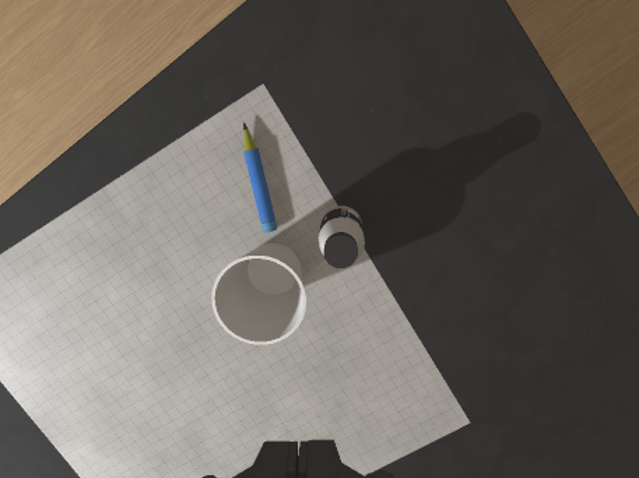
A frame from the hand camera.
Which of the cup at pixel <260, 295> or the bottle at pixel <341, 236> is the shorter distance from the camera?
The bottle
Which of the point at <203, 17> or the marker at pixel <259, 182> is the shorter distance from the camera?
The marker at pixel <259, 182>
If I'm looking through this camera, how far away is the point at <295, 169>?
53.7 cm
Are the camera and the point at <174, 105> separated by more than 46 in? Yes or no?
No
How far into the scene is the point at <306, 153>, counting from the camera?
53.2 cm
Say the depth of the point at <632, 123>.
109.0 cm
